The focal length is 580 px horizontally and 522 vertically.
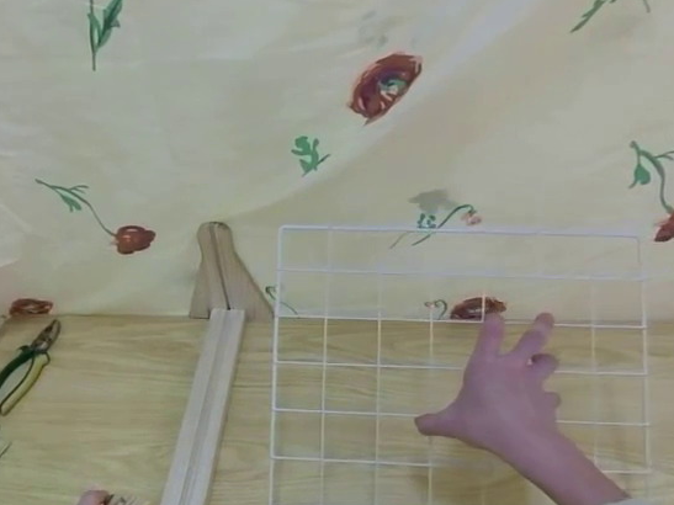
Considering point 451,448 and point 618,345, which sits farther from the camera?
point 618,345

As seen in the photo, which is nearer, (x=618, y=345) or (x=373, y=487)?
(x=373, y=487)

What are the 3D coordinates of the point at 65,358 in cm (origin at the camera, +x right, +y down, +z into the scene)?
(-37.8, 16.5, 76.8)

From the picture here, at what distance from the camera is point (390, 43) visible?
20.14 inches

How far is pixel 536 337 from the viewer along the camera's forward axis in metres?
0.55

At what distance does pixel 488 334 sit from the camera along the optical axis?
0.55 metres

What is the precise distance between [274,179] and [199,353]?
0.30 metres

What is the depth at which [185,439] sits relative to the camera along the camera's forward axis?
644 millimetres

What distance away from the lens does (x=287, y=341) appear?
0.79 metres

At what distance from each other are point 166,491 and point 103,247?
33.5cm

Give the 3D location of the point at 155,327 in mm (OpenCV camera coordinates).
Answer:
(-261, 119, 812)

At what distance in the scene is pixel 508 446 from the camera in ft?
1.52

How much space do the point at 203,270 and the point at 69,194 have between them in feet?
0.64

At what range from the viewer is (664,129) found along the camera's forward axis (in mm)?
583

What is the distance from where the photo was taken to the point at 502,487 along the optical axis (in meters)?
0.63

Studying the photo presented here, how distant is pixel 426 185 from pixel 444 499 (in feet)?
1.17

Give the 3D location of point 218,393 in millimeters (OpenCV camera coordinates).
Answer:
(-144, 192, 697)

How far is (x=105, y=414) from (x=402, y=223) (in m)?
0.45

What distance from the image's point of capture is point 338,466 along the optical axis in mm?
639

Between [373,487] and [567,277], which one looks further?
[567,277]

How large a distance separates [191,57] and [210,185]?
168 millimetres
